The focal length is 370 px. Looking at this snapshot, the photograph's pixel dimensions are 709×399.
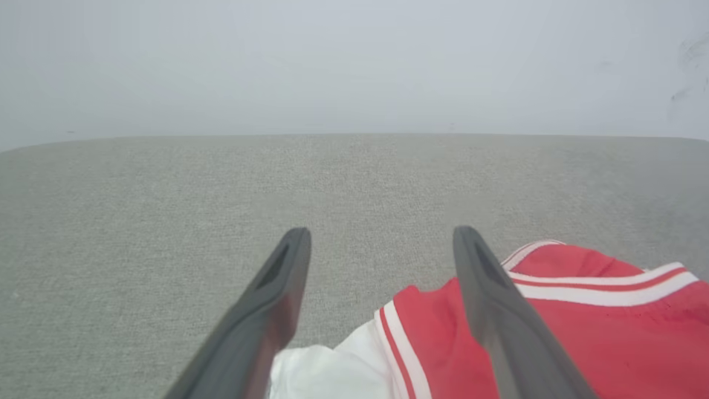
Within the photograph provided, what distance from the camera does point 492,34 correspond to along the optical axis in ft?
1.871

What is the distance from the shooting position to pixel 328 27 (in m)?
0.550

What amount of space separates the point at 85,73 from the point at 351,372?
1.965 ft

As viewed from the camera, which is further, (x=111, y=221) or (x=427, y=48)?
(x=427, y=48)

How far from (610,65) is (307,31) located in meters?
0.536

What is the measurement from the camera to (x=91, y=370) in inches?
8.18

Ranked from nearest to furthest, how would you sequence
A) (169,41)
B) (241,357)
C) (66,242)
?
(241,357), (66,242), (169,41)

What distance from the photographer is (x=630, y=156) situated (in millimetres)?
443

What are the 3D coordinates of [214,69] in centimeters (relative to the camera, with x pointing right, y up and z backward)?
(-20.9, 19.5, -57.0)

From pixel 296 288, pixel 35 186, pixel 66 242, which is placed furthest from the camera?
pixel 35 186

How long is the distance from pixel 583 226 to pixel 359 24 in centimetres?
42.5

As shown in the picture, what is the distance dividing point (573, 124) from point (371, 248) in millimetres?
599

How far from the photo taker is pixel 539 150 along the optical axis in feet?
1.456

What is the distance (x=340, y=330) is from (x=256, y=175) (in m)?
0.201

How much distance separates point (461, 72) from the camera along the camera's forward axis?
600 mm

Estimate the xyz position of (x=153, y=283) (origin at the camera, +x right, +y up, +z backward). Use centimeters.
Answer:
(-13.6, -5.7, -25.6)

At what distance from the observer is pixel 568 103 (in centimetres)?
64.7

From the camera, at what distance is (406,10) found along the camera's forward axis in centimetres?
54.3

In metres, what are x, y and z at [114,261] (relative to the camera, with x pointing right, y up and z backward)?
(-0.171, -0.045, -0.272)

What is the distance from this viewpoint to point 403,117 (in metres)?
0.638

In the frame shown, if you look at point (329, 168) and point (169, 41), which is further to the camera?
point (169, 41)

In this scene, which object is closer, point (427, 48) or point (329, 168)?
point (329, 168)

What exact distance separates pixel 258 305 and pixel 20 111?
0.719m
